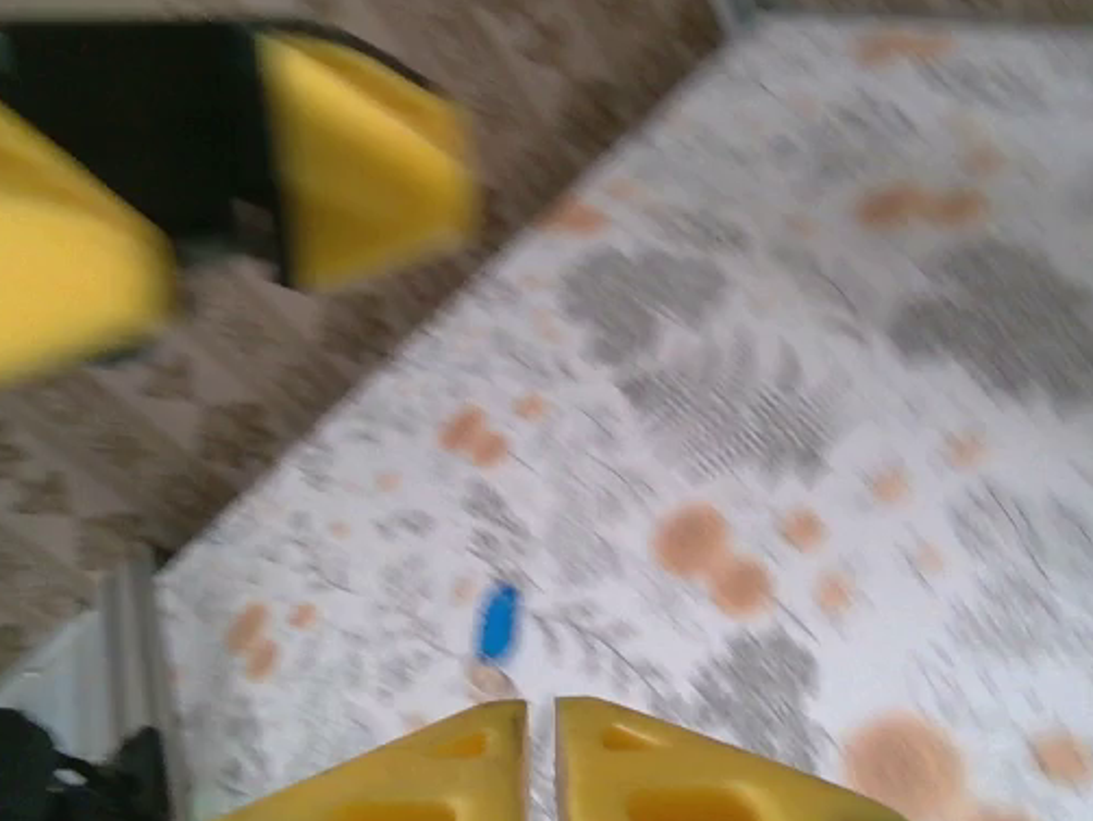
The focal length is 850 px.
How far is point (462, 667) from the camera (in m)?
0.46
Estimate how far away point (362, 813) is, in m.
0.07
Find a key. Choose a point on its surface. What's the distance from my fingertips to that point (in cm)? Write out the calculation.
Where the fingertips would meet: at (541, 737), depth ≈ 9.3 cm
Key: at (497, 621), depth ≈ 46.2 cm
Forward = object depth − fingertip depth = 46.2 − 9.3 = 36.9 cm
Right of the fingertips ≈ -1.9 cm
Down from the fingertips ≈ 7.8 cm
Distance = √(forward² + right² + down²) = √(36.9² + (-1.9)² + 7.8²) = 37.8 cm
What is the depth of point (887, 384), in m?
0.42
